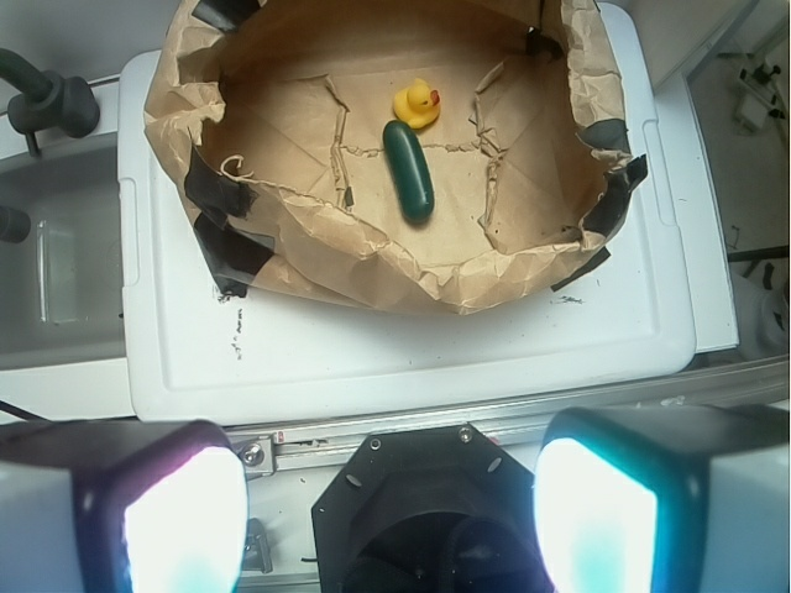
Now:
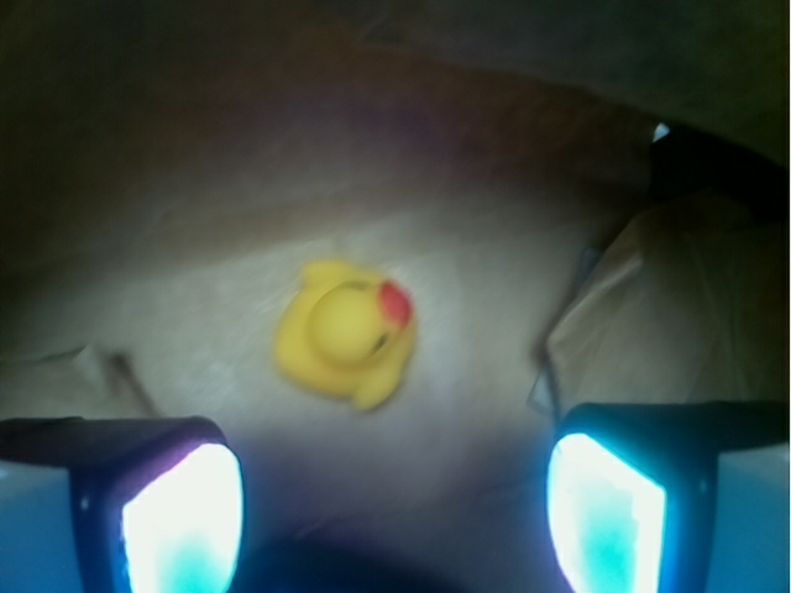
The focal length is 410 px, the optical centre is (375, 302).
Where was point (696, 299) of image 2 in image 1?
[536, 94]
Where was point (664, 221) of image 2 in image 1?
[530, 65]
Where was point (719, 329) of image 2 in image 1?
[543, 106]
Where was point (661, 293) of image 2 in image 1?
[522, 90]
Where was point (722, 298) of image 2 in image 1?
[547, 94]
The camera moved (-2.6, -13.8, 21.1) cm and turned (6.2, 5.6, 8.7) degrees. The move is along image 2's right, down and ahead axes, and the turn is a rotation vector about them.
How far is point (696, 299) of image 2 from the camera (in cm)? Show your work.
In image 1: (536, 94)
Lens distortion: too large to triangulate
Estimated depth ~ 11.4 cm
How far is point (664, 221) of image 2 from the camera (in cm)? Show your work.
In image 1: (530, 65)
Lens distortion: too large to triangulate
Estimated depth ~ 11.9 cm
